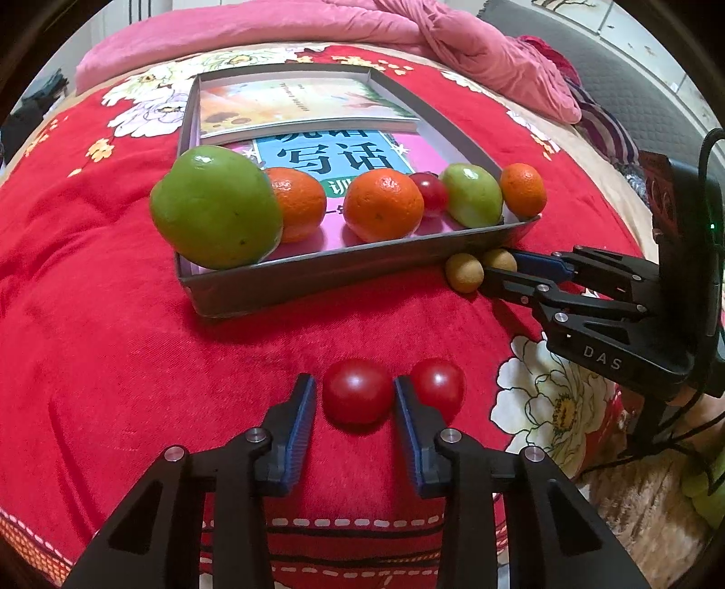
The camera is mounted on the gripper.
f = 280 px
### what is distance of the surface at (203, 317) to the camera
In camera coordinates, the surface at (203, 317) has a depth of 11.4 cm.

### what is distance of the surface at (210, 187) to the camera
In camera coordinates, the surface at (210, 187) has a depth of 7.3 cm.

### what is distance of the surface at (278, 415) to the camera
In camera coordinates, the surface at (278, 415) has a depth of 8.8 cm.

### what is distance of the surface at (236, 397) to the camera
In camera coordinates, the surface at (236, 397) has a depth of 10.4 cm.

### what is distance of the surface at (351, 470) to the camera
In camera coordinates, the surface at (351, 470) has a depth of 10.4 cm.

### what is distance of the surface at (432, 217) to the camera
In camera coordinates, the surface at (432, 217) has a depth of 16.0 cm.

